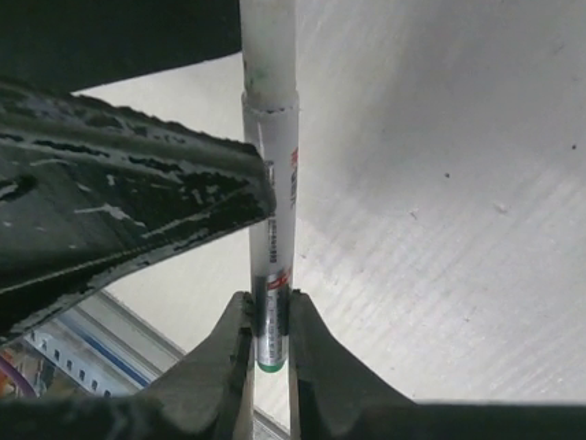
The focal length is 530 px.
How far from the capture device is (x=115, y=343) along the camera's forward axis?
308 millimetres

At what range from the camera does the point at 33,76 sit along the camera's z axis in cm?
11.7

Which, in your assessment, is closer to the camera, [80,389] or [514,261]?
[514,261]

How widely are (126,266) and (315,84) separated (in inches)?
3.74

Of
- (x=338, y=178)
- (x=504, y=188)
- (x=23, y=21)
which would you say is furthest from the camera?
(x=338, y=178)

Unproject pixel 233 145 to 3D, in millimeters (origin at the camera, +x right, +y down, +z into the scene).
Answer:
(-9, -11, 79)

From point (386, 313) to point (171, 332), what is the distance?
0.405 feet

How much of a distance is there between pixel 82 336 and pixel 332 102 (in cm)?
23.9

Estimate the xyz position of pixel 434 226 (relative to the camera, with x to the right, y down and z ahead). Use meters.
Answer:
(0.044, 0.002, 0.168)

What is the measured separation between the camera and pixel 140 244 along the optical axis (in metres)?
0.08

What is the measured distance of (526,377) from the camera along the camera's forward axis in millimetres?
182

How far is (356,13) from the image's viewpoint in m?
0.14

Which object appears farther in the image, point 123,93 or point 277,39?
point 123,93

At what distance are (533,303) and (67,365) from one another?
0.31m

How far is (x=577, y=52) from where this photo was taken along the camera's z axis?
12.6 centimetres

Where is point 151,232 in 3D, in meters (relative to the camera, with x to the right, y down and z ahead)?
(-0.022, 0.002, 0.082)

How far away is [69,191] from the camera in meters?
0.07

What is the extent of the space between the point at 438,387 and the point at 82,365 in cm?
24.3

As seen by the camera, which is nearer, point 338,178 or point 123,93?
point 338,178

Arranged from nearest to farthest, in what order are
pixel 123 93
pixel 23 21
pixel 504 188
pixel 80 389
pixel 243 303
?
1. pixel 23 21
2. pixel 243 303
3. pixel 504 188
4. pixel 123 93
5. pixel 80 389

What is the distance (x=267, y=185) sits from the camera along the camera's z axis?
8.3 centimetres

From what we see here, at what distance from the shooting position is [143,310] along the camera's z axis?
10.66 inches

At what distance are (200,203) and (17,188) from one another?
0.03m
